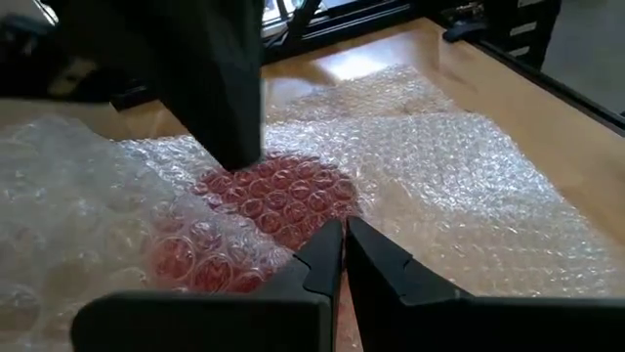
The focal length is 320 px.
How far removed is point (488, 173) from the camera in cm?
24.6

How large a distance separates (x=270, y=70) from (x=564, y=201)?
0.45 metres

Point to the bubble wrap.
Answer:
(317, 220)

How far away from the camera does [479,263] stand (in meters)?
0.20

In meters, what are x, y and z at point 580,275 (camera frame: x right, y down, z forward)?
(0.158, 0.057, 0.186)

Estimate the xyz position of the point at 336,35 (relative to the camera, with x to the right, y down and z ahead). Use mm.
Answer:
(37, -249, 545)

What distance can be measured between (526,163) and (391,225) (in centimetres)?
12.0

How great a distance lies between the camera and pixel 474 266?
205 millimetres

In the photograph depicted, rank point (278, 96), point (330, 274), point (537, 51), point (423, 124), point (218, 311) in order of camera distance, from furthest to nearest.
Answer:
1. point (537, 51)
2. point (278, 96)
3. point (423, 124)
4. point (330, 274)
5. point (218, 311)

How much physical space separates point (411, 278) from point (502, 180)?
0.21 m

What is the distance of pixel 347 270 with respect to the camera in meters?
0.10

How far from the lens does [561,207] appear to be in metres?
0.22

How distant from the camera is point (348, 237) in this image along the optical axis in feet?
0.31

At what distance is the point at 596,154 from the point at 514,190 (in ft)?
0.23

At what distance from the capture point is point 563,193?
0.718 ft

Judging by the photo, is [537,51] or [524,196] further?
[537,51]

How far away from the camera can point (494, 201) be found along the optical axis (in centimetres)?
23.6

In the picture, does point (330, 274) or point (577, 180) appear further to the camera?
point (577, 180)
